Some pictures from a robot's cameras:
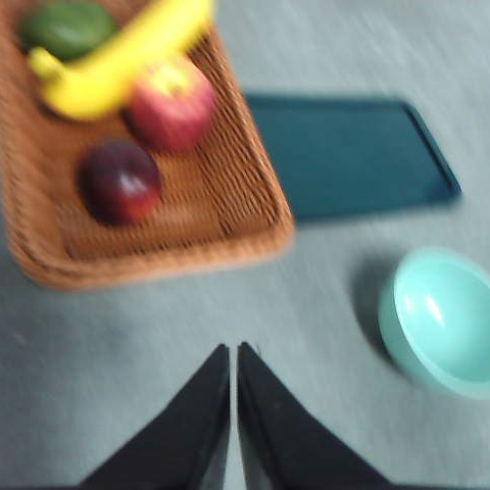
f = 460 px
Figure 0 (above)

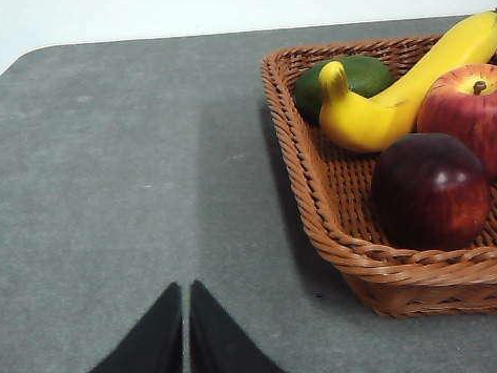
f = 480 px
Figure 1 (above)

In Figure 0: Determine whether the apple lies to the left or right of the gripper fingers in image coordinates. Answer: Left.
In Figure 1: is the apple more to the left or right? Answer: Right.
